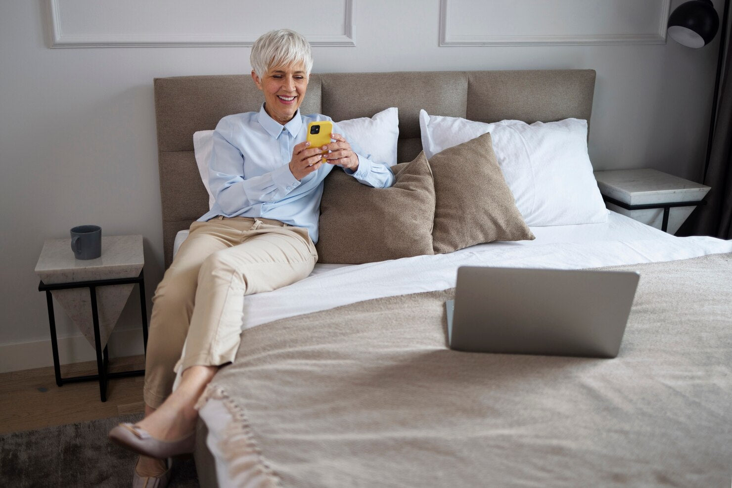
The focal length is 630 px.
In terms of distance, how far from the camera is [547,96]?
2.84m

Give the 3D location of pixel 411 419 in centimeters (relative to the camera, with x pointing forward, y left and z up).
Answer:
(124, -9, -35)

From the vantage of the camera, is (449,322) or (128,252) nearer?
(449,322)

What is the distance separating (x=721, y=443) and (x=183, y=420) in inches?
44.9

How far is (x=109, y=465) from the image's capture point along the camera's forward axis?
6.63 ft

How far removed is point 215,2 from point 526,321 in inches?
72.0

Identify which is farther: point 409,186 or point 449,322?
point 409,186

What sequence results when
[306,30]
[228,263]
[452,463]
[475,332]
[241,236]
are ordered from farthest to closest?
1. [306,30]
2. [241,236]
3. [228,263]
4. [475,332]
5. [452,463]

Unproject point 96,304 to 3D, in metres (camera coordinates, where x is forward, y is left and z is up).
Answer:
(2.34, 1.01, -0.23)

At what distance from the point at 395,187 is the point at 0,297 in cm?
167

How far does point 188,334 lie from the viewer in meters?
1.60

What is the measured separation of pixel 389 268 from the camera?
1978 millimetres

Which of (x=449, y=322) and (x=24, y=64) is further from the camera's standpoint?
(x=24, y=64)

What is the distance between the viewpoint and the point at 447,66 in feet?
9.32

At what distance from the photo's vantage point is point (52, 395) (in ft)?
7.99

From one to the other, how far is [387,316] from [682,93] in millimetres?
2421

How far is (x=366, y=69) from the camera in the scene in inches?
108

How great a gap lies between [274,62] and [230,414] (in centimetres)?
127

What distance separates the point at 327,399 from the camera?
1.31 meters

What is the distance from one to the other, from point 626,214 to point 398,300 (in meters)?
1.60

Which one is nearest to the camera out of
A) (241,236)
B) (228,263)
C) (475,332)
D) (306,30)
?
(475,332)

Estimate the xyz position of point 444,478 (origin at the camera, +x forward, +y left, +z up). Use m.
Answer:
(1.09, -0.14, -0.41)

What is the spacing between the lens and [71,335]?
265cm
